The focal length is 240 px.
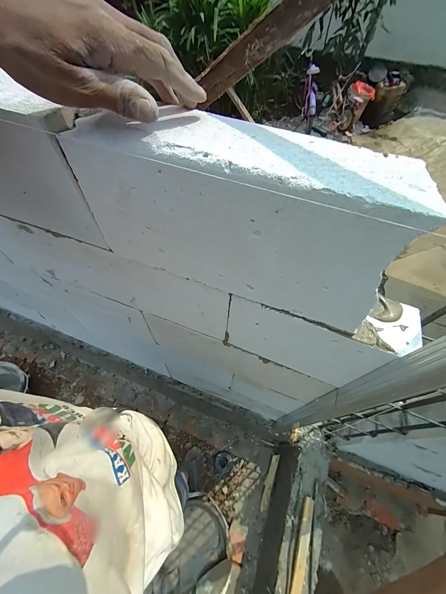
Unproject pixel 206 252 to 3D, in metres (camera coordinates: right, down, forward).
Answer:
(-0.021, -0.061, 0.327)

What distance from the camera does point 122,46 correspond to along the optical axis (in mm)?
191

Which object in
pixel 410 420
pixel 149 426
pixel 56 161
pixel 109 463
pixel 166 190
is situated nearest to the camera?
pixel 166 190

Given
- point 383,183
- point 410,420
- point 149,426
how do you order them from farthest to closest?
point 410,420 → point 149,426 → point 383,183

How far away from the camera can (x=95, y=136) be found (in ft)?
0.81

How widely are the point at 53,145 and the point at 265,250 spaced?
10.53 inches

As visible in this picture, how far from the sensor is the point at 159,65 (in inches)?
8.27

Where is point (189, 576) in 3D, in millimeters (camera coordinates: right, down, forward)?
(-123, 1035, 923)

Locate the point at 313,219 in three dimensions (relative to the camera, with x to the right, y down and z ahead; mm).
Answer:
(87, -74, 230)

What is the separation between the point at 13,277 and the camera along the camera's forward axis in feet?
2.51

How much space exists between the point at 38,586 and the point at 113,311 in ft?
1.79

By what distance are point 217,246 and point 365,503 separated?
1.48 metres

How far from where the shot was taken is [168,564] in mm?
929

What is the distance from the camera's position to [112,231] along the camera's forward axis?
14.36 inches

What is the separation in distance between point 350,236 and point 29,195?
45.7cm

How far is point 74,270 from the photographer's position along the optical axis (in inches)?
21.62

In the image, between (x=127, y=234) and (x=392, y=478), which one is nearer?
(x=127, y=234)

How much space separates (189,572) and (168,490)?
0.84 meters

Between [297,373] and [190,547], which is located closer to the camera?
[297,373]

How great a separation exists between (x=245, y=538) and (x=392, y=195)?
141.6cm

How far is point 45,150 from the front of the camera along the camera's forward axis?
11.21 inches

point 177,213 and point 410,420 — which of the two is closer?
point 177,213

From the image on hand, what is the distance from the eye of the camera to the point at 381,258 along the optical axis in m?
0.23
